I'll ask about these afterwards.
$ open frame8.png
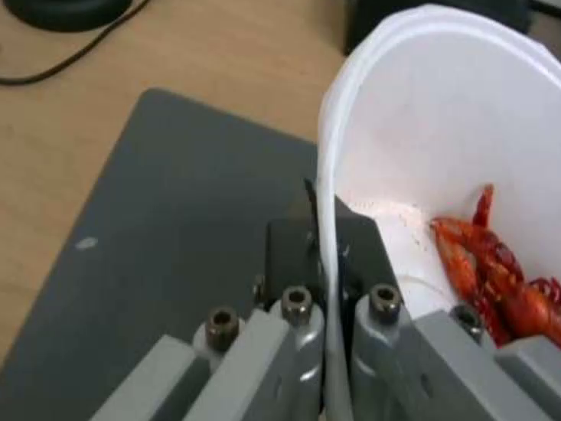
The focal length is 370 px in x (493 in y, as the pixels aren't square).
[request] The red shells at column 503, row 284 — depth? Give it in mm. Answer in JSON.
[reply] {"result_mm": 213}
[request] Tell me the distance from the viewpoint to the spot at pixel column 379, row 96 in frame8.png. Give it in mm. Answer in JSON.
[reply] {"result_mm": 187}
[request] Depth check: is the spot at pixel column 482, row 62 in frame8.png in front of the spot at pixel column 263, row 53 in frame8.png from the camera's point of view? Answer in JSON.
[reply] {"result": true}
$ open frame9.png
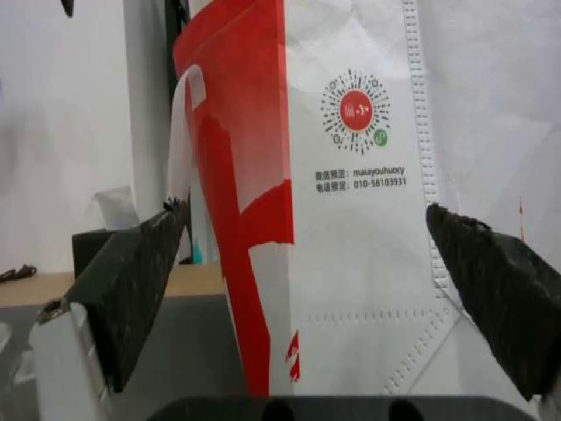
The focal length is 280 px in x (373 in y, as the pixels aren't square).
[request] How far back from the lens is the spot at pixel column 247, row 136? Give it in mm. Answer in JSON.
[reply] {"result_mm": 209}
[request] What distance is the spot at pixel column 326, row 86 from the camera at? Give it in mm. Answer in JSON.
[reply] {"result_mm": 196}
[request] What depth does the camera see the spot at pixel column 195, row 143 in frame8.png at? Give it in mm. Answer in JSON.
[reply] {"result_mm": 370}
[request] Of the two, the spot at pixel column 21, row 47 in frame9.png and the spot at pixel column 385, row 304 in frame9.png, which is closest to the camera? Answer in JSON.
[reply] {"result": "spot at pixel column 385, row 304 in frame9.png"}
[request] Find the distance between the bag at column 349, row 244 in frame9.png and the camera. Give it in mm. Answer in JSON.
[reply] {"result_mm": 187}
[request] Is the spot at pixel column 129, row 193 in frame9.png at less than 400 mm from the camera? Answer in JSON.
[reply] {"result": false}
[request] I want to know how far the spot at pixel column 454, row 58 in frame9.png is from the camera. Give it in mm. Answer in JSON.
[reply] {"result_mm": 198}
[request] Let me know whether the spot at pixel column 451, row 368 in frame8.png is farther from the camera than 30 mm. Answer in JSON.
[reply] {"result": true}
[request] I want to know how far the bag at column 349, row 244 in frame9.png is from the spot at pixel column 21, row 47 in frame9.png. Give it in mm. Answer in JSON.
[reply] {"result_mm": 1119}
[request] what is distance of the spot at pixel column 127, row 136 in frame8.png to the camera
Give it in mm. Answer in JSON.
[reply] {"result_mm": 359}
